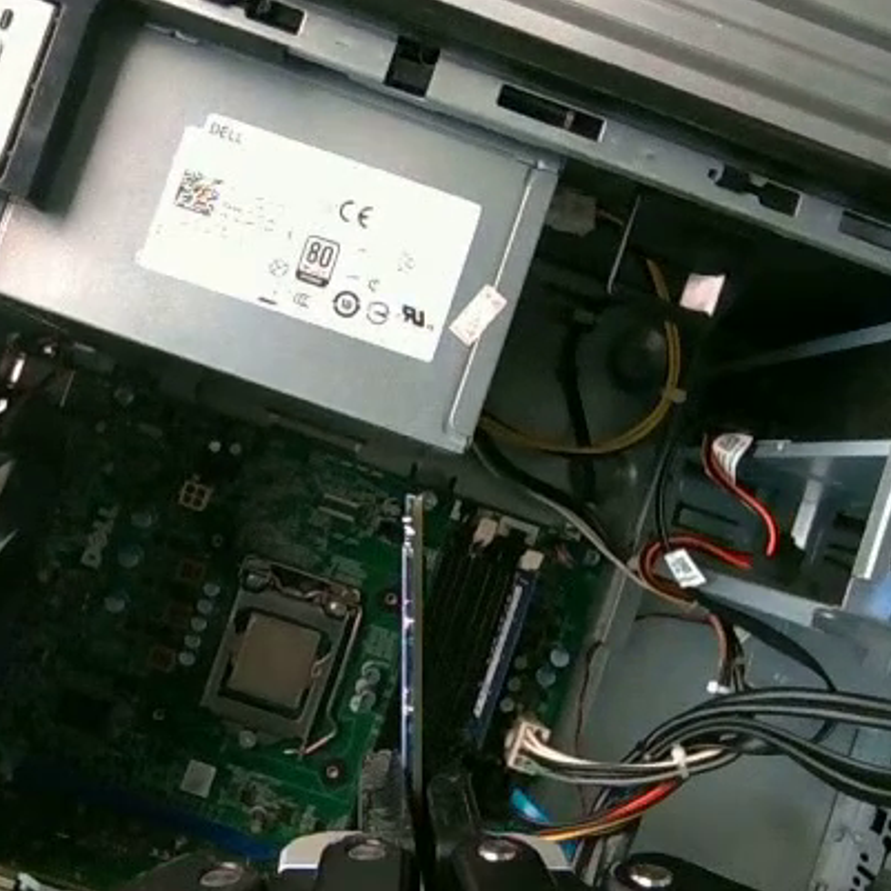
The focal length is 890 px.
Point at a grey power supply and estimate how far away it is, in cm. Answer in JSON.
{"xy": [276, 225], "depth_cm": 22.3}
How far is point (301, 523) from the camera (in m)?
0.363
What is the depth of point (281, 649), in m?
0.356
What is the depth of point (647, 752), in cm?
32.3
